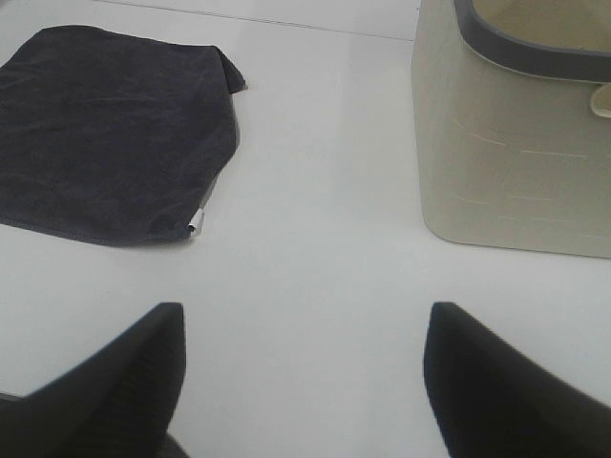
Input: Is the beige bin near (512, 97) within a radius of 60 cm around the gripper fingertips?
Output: Yes.
